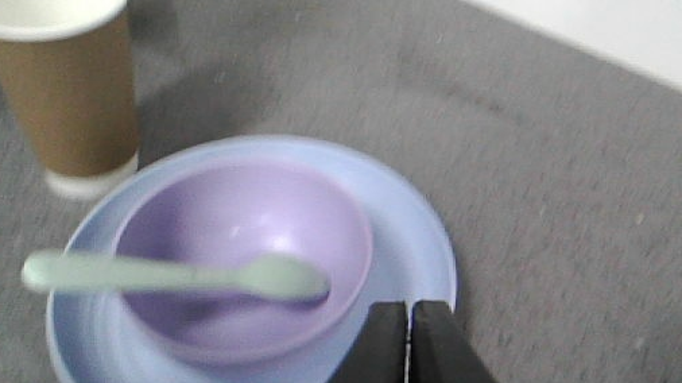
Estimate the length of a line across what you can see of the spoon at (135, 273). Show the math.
True span ≈ 15.4 cm
Edges: (22, 272), (326, 277)
Apparent span = √((326 - 22)² + (277 - 272)²) = 304 px
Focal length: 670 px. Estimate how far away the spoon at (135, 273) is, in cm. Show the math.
Distance = focal length × true span / apparent span = 670 × 15.4 / 304 = 33.9 cm
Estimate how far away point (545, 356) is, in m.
0.385
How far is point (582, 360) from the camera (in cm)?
38.6
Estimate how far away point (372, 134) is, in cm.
51.4
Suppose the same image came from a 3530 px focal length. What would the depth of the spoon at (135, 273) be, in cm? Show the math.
Distance = focal length × true span / apparent span = 3530 × 15.4 / 304 = 178.8 cm
